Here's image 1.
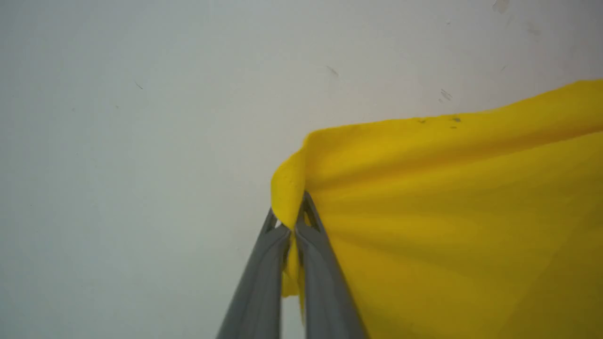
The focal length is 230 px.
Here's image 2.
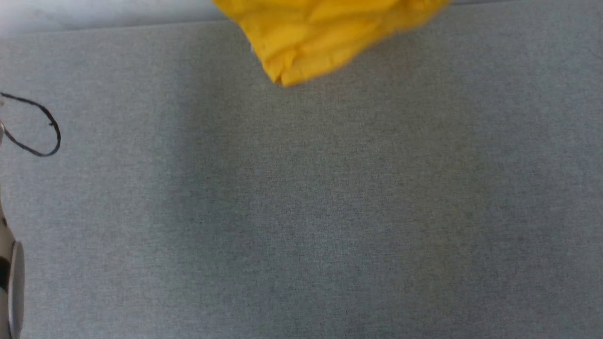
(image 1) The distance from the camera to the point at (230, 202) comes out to 9.7 inches.
